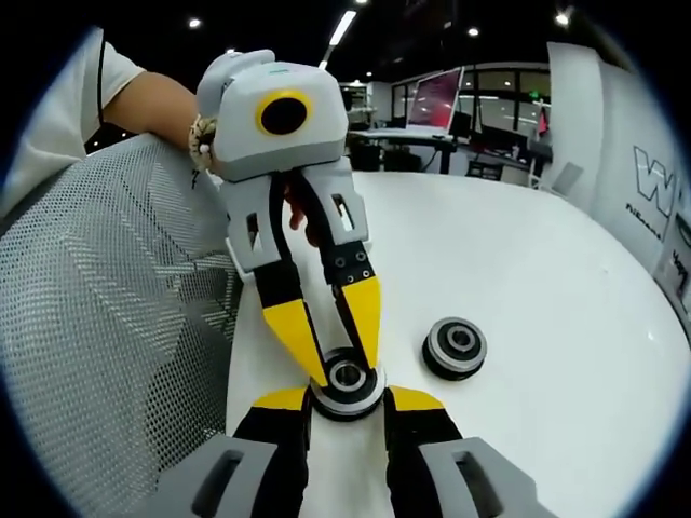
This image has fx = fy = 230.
Work out how far the spot at pixel x=484, y=385 is from the camera's viewpoint. Reply in plain English. Answer: Maybe 0.120 m.
does the camera sit more than 0.18 m from the spot at pixel x=235, y=419
Answer yes or no. Answer: No.
Find the distance between the spot at pixel x=481, y=137 and the spot at pixel x=259, y=110. Reply in plain English. Answer: Close to 2.639 m.
Please tell me the depth of the spot at pixel x=481, y=137 as seen from the camera. Reply in plain English. Answer: Somewhere near 1.805 m.
Which one is more distant from the lens: the spot at pixel x=396, y=226 or the spot at pixel x=259, y=110? Reply in plain English. Answer: the spot at pixel x=396, y=226
